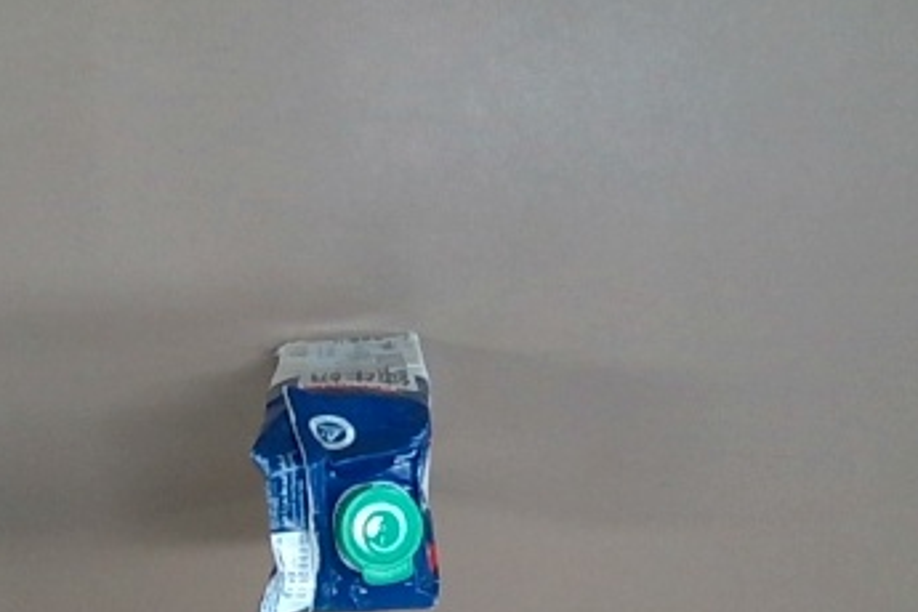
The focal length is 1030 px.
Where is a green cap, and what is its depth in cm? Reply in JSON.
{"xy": [381, 530], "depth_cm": 36.7}
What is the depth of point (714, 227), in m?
0.55
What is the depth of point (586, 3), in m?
0.52
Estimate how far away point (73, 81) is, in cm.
52.6
